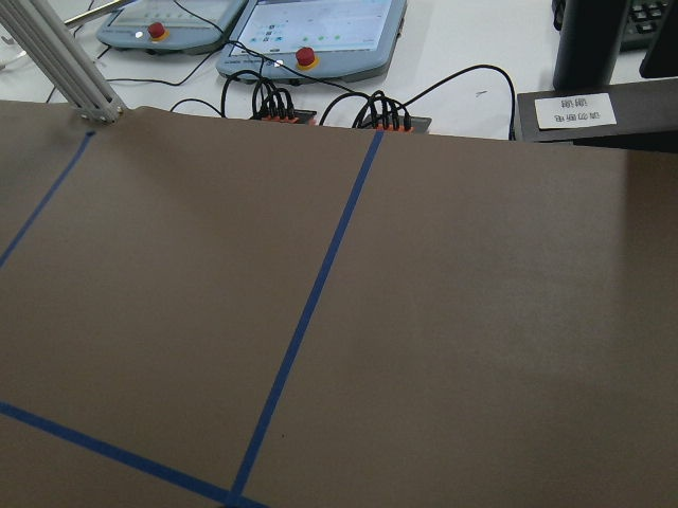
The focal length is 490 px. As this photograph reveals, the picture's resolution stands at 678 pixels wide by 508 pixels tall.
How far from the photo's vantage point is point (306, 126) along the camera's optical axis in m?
0.589

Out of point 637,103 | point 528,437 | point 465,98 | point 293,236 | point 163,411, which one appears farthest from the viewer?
point 465,98

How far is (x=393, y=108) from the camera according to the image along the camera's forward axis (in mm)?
636

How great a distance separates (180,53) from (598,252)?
80.1 cm

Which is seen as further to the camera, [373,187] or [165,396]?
[373,187]

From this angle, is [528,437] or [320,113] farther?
[320,113]

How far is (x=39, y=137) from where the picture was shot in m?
0.698

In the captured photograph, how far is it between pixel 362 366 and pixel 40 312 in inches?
14.22

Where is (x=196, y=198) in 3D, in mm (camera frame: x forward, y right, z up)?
(567, -166, 63)

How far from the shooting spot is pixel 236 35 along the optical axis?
856 millimetres

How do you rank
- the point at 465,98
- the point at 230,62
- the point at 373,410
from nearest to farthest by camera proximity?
the point at 373,410
the point at 465,98
the point at 230,62

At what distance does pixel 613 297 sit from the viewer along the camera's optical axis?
1.326ft

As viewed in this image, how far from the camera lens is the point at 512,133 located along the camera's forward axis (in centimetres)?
63.7

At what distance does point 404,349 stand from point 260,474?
154 mm

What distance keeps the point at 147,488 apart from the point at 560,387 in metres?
0.342

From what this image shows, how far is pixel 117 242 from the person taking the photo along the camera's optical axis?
55.7cm

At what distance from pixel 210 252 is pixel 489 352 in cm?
29.8

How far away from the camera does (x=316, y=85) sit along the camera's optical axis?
76.7 centimetres

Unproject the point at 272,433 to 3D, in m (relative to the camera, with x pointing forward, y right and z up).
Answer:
(0.406, -0.056, -0.150)

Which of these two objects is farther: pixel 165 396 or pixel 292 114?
pixel 292 114

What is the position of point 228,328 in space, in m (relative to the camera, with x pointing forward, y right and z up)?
(0.468, -0.107, -0.073)

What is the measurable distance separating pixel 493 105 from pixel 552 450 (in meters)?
0.478

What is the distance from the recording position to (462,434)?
375 mm
